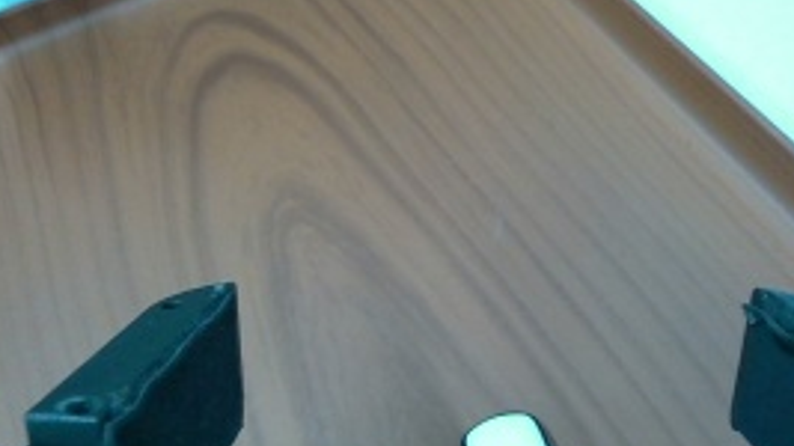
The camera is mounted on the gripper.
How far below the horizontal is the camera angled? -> 54°
